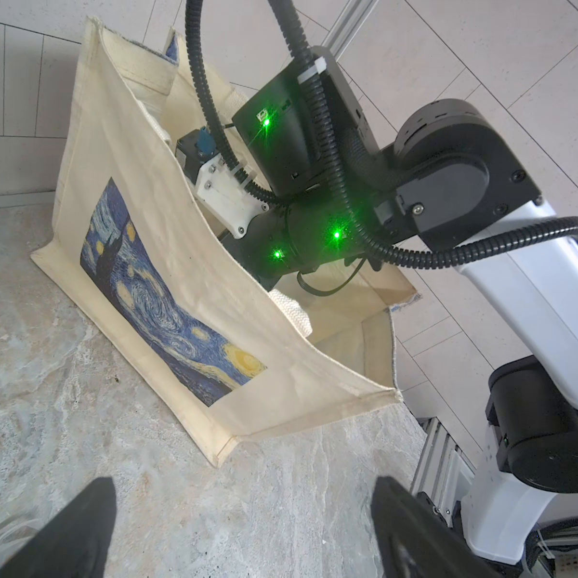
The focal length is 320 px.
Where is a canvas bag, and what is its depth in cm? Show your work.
Location: (136, 257)
Edge pixels: (71, 119), (331, 421)
Size in pixels = sqrt((331 - 71)^2 + (421 - 119)^2) = 399 px
Physical size: about 34.8 cm
Distance = focal length * physical size / size in pixels = 320 * 34.8 / 399 = 27.9 cm
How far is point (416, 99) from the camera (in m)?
0.584
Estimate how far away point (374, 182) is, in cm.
20.2
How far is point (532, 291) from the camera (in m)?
0.218
